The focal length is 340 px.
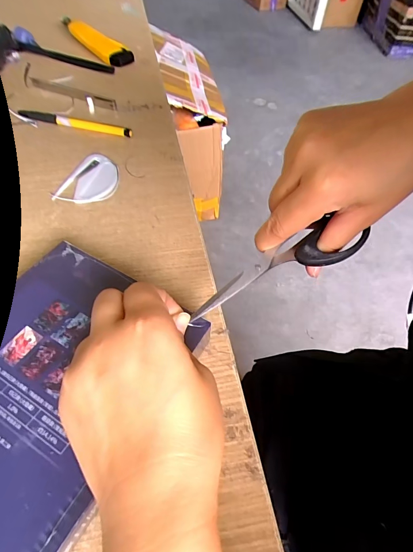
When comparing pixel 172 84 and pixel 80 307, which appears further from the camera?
pixel 172 84

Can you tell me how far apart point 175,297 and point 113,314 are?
8.9cm

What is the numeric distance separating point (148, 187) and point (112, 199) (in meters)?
0.037

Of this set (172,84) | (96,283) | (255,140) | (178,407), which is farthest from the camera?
(255,140)

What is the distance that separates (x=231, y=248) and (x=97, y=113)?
0.891 m

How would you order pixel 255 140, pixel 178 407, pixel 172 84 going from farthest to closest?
pixel 255 140 > pixel 172 84 > pixel 178 407

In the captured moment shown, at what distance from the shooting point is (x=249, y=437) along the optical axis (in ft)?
0.653

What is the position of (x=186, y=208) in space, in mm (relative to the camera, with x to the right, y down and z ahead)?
(-19, -63, 313)

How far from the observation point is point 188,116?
101.0 cm

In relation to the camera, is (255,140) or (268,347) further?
(255,140)

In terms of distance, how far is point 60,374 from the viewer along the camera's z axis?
19.4 centimetres

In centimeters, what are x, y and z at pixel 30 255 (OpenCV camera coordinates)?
(-14.4, -1.7, 27.5)

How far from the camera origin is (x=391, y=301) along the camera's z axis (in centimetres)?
111.3

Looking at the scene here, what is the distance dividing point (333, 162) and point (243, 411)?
0.153m

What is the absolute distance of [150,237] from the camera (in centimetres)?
29.1

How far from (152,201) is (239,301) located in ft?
2.744

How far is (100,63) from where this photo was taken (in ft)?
1.586

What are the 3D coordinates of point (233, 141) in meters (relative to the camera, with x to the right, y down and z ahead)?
(0.136, -0.681, 1.700)

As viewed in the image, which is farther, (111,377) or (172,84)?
(172,84)

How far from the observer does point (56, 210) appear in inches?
12.03

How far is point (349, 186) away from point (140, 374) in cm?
13.9

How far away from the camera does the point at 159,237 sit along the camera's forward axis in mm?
291

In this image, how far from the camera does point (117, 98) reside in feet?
1.430
